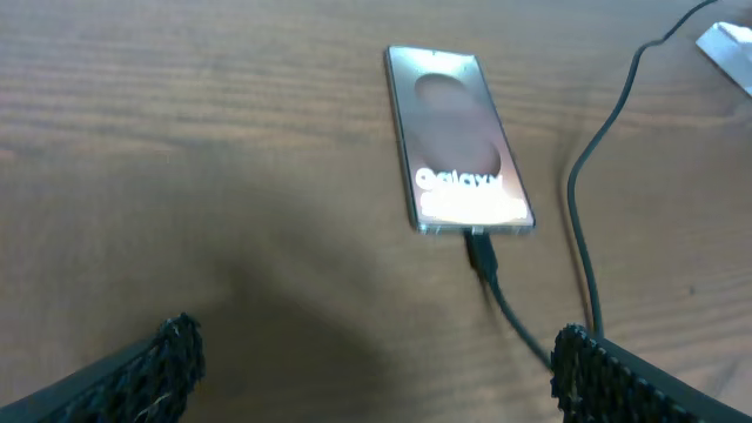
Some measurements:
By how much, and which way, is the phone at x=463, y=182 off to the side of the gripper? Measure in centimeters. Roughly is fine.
Right 5 centimeters.
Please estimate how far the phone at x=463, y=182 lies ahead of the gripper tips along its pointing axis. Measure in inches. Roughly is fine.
6 inches.
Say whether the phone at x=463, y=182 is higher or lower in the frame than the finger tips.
Higher.
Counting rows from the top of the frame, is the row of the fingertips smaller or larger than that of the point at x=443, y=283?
Larger.
